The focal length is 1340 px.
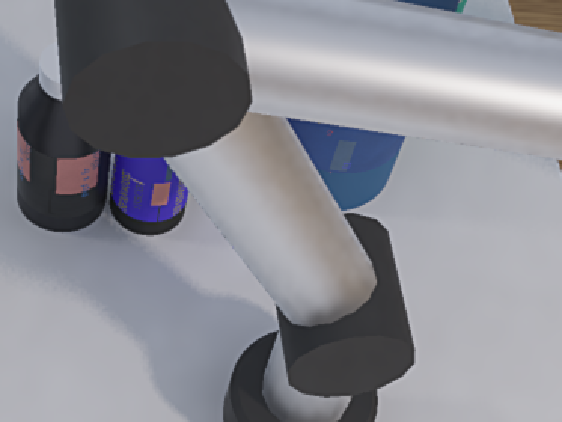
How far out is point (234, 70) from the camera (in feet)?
1.388

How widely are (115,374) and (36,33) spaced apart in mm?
245

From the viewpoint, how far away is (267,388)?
2.255 feet

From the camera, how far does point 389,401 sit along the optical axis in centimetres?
74.7

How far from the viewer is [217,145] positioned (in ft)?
1.551

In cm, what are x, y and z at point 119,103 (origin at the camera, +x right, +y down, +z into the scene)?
(-5.1, -3.4, 42.9)

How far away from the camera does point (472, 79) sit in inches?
18.15

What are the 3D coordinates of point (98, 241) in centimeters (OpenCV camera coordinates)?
(-10.5, 1.8, 77.5)

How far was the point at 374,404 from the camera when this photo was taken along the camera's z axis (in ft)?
2.319

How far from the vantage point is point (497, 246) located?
2.692 feet

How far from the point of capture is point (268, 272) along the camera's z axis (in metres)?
0.553

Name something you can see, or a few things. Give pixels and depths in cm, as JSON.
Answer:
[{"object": "bottle", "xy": [56, 157], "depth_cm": 71.6}]
